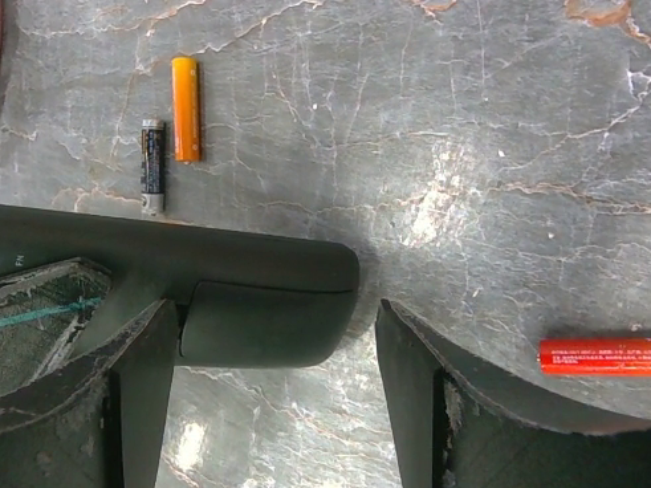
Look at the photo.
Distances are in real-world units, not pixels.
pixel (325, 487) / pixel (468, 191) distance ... 12.9 cm
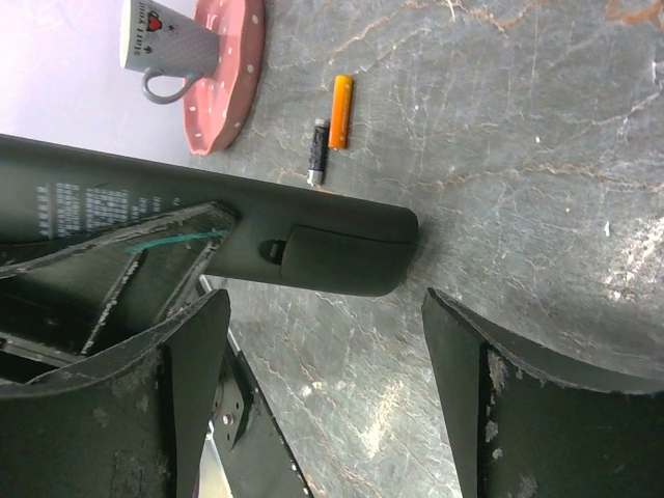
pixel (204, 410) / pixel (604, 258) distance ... 13.5 cm
